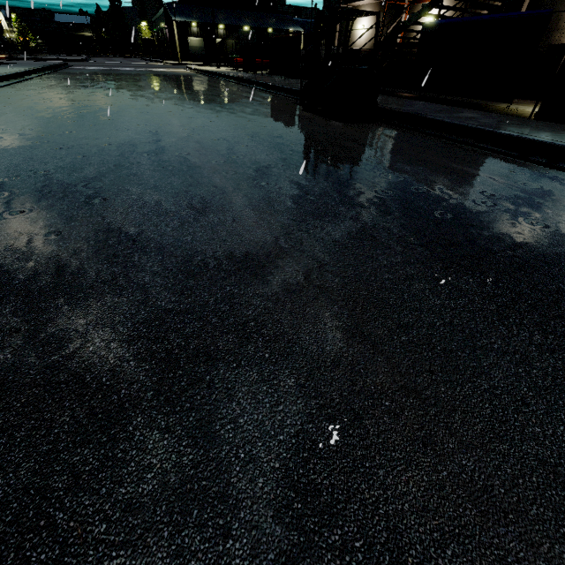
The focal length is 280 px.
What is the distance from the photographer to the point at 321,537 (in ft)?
3.11

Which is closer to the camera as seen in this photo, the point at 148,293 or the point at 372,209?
the point at 148,293

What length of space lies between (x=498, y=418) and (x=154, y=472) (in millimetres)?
1496

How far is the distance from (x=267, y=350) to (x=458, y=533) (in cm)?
102

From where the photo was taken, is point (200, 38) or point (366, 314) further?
point (200, 38)

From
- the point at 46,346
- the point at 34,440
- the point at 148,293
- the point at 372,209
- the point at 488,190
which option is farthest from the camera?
the point at 488,190

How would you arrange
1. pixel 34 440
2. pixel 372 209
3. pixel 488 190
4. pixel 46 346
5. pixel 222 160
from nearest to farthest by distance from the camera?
pixel 34 440
pixel 46 346
pixel 372 209
pixel 488 190
pixel 222 160

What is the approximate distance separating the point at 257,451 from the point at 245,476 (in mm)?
95

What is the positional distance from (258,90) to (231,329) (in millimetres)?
15821

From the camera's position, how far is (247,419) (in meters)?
1.25

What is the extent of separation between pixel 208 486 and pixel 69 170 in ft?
14.2

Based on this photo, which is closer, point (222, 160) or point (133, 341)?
point (133, 341)

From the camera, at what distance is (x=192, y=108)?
854 centimetres

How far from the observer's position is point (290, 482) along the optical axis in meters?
1.07

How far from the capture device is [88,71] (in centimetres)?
2127

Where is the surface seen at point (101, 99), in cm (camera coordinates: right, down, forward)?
(-601, -609, 940)

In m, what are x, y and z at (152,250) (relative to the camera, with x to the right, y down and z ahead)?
(-1.06, -0.26, 2.29)

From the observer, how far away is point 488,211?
3158 mm

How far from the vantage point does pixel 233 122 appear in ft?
22.7

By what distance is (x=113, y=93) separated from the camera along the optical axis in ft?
35.8

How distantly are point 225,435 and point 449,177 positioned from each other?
446 cm

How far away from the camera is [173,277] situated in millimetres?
2020

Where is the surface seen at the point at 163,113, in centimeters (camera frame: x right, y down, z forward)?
(-319, -455, 760)
